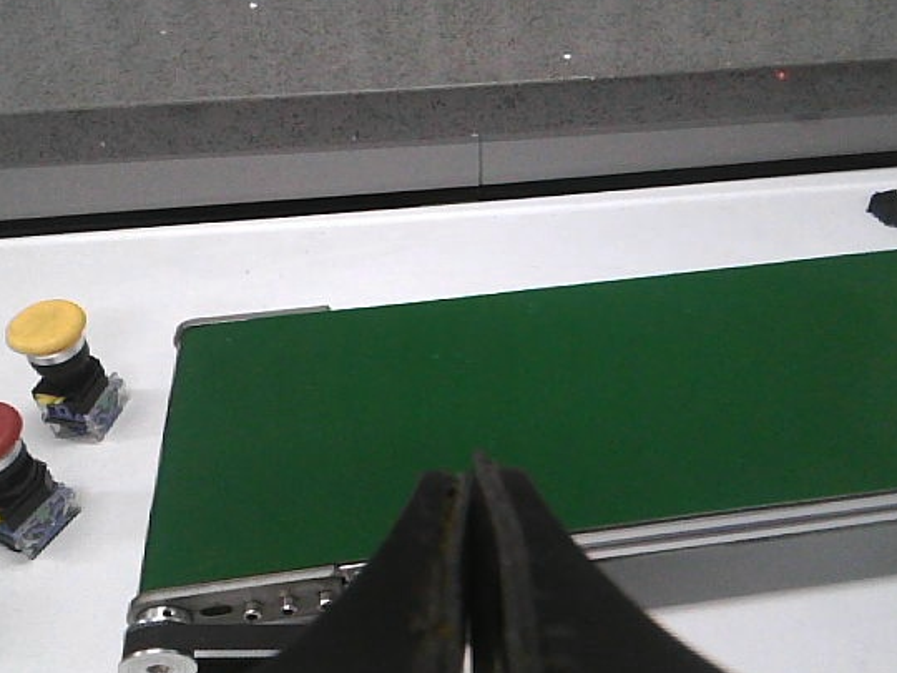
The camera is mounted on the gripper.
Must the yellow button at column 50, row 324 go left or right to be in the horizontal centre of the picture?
right

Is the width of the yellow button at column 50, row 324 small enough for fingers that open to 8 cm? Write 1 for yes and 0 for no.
1

